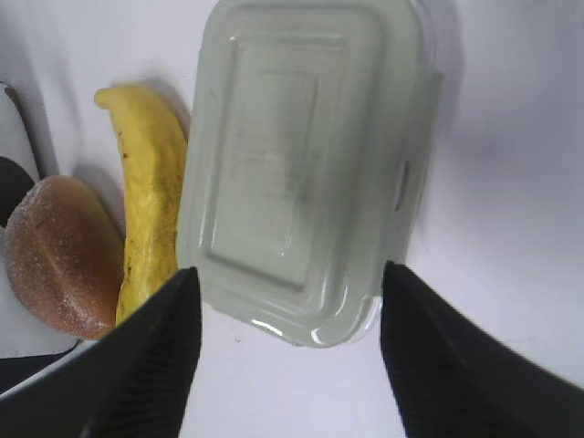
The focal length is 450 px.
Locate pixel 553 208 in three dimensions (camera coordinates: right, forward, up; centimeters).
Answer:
(10.5, 18.2, -0.2)

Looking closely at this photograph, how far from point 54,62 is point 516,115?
32.9 cm

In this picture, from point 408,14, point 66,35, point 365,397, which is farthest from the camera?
point 66,35

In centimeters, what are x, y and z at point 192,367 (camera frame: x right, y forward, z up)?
(-2.5, 11.0, -4.0)

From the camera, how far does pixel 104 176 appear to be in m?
0.326

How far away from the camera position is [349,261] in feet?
0.553

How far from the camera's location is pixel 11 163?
0.329 meters

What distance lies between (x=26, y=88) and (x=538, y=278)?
38.9cm

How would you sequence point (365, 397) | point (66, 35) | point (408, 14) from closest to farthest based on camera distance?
point (408, 14) → point (365, 397) → point (66, 35)

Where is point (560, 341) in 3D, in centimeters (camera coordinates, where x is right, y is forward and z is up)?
(10.8, 18.3, -5.7)

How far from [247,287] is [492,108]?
130 mm

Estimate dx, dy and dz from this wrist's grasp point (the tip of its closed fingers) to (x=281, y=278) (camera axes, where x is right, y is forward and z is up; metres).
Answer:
(-0.004, 0.062, -0.006)

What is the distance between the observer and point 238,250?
19.4 cm

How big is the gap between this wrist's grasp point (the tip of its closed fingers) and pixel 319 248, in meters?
0.054

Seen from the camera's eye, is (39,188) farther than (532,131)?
Yes

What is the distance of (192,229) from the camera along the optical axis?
0.681 ft

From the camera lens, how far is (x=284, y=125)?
0.179 metres

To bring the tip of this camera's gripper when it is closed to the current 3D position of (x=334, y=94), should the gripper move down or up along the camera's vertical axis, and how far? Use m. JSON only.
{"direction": "up", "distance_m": 0.066}

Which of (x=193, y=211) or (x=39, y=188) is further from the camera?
(x=39, y=188)

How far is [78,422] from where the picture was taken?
0.058m

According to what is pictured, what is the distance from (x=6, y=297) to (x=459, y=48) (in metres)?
0.315

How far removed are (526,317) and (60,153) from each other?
1.098 feet

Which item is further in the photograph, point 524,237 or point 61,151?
point 61,151

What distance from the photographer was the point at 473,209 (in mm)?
198

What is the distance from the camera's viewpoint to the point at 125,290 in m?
0.269

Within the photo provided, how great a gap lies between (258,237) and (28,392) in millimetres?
125

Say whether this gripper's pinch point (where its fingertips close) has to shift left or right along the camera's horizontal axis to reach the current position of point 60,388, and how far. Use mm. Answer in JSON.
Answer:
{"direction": "left", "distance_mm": 34}
